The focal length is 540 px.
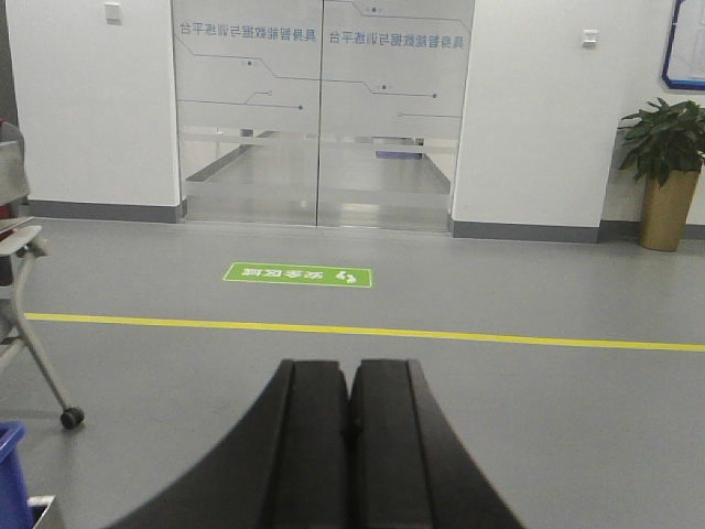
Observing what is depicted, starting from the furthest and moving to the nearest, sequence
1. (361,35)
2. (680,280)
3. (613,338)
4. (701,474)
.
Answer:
(361,35) → (680,280) → (613,338) → (701,474)

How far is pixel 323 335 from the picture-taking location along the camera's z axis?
7.098 feet

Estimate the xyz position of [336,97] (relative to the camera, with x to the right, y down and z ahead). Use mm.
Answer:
(-15, -899, 3392)

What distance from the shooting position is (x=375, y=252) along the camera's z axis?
3.180 m

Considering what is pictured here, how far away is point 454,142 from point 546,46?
0.761m

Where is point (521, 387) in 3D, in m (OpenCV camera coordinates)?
(0.623, 0.497, 1.865)

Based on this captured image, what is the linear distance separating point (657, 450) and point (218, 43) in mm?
3005

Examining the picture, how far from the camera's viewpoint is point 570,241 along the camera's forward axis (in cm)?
356.3

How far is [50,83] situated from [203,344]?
2.254 meters

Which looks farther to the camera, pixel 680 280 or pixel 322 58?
pixel 322 58

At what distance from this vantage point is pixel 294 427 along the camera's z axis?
100 mm

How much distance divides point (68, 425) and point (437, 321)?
143.5cm

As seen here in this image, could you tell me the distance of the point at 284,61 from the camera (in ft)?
10.963

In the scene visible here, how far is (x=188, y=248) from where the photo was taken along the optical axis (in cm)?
309.9

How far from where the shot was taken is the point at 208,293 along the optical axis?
2.503 metres

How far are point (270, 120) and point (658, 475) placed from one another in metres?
2.736

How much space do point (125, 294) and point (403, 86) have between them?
2.028m

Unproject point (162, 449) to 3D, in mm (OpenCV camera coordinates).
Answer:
(-479, 564, 1490)

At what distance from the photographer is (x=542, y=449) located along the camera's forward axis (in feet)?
5.124

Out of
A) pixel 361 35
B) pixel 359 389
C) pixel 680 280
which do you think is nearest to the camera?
pixel 359 389

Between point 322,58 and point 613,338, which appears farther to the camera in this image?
point 322,58

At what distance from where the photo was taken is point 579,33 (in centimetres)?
323.7

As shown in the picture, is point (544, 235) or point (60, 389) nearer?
point (60, 389)
